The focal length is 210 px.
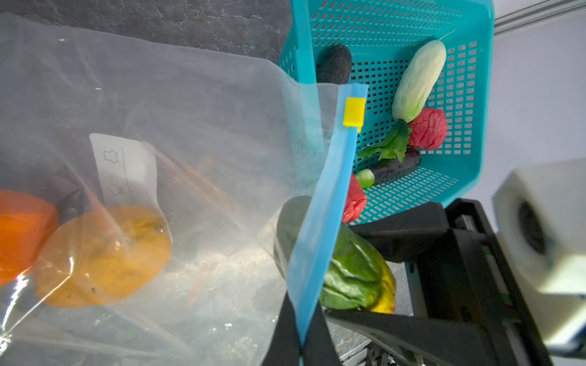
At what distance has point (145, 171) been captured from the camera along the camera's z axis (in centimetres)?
18.6

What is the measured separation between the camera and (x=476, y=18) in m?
0.30

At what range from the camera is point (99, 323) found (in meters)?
0.19

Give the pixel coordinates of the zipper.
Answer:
(329, 190)

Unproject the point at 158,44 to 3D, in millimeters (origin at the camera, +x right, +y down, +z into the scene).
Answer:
(-127, -115, 188)

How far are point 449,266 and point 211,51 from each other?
26.4 cm

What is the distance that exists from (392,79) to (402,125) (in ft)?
0.28

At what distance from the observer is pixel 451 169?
36.8 centimetres

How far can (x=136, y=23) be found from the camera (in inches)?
7.00

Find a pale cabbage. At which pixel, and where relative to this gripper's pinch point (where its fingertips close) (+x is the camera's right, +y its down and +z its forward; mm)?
[419,80], offset (193, -197, 230)

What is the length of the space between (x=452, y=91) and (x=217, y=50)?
37.2cm

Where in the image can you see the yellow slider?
(354, 111)

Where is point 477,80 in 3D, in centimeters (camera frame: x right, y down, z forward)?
(28.5, -14.6, 32.4)

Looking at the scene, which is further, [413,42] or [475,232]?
[413,42]

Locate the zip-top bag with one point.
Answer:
(190, 127)

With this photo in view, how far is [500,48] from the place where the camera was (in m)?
0.56

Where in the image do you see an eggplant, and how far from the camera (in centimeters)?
(396,166), 34.1 centimeters

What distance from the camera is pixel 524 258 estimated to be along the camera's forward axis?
7.7 cm

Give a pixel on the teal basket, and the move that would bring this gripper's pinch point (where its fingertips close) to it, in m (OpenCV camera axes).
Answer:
(396,28), offset (0.131, -0.237, 0.176)

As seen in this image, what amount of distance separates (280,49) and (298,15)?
0.11m

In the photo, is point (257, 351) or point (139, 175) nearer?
point (139, 175)

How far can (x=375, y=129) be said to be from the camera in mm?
352

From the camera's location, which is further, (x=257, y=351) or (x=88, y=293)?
(x=257, y=351)
